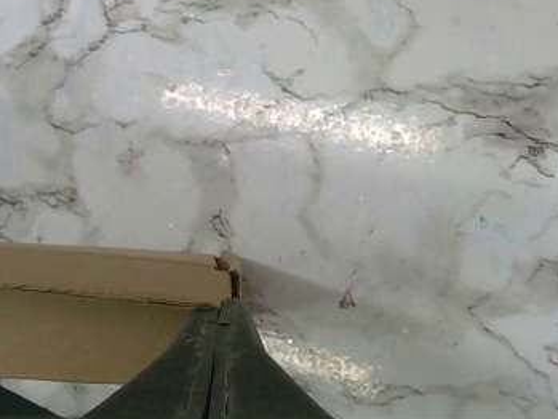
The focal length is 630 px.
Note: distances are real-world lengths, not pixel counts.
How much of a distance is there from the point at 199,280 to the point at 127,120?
177mm

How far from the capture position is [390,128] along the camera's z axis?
0.878 ft

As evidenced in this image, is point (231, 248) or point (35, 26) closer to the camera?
point (231, 248)

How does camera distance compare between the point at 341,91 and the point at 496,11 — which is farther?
the point at 341,91

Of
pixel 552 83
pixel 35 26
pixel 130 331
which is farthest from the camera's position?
pixel 35 26

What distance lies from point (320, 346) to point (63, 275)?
143 millimetres

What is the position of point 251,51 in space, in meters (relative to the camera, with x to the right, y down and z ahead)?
(-0.013, -0.073, 0.293)

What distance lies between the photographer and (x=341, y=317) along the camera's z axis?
270mm

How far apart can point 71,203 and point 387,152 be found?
0.548 ft

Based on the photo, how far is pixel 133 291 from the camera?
0.513ft

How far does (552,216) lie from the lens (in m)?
0.24

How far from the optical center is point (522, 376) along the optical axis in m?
0.24

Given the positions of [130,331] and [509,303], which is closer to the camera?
[130,331]

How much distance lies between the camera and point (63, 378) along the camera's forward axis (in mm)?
158

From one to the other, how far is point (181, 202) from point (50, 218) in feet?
0.27

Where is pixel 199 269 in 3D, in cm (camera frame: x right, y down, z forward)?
(-2.1, 1.6, 16.3)

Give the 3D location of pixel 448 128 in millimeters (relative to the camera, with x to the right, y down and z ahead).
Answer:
(68, -32, 259)

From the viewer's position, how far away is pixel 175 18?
1.013 feet

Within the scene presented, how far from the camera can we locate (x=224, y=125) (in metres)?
0.30

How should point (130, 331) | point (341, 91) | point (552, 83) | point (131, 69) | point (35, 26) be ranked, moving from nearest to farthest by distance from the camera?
point (130, 331)
point (552, 83)
point (341, 91)
point (131, 69)
point (35, 26)

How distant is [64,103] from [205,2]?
0.308ft

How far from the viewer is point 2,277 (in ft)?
0.51

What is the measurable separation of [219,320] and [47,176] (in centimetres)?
23.7
